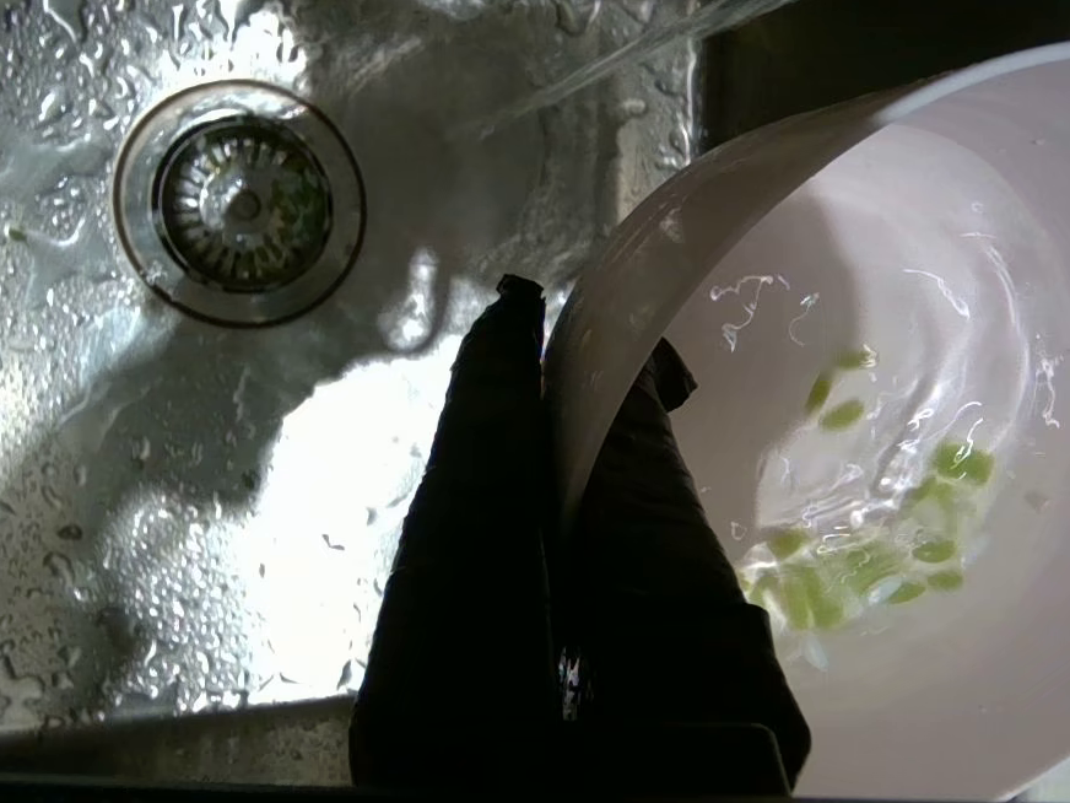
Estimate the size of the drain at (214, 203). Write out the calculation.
Actual size: about 12.3 cm
Opposite edges: (114, 203), (362, 203)
Size in pixels = 362 - 114 = 248 px
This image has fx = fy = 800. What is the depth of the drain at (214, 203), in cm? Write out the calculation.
Distance = focal length * actual size / size in pixels = 800 * 12.3 / 248 = 39.7 cm
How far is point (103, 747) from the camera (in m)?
0.433
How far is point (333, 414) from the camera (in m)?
0.434
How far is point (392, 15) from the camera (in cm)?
40.0
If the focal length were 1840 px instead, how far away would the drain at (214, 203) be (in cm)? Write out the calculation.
Distance = focal length * actual size / size in pixels = 1840 * 12.3 / 248 = 91.3 cm
